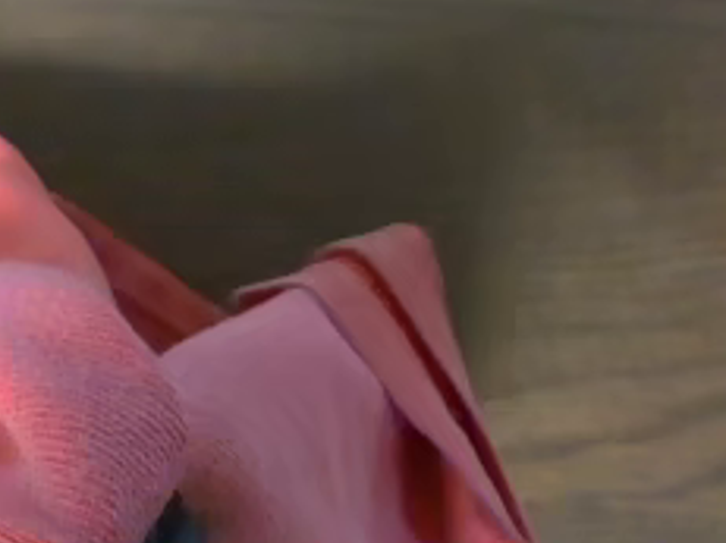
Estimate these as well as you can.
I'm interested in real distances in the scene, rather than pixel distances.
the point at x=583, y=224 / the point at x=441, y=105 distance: 7.3 centimeters
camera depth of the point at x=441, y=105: 44.2 centimeters
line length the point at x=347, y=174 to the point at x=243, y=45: 7.4 centimeters
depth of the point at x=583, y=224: 43.5 centimeters
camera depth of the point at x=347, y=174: 43.4 centimeters
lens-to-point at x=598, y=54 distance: 44.8 centimeters
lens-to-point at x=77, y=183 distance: 42.9 centimeters
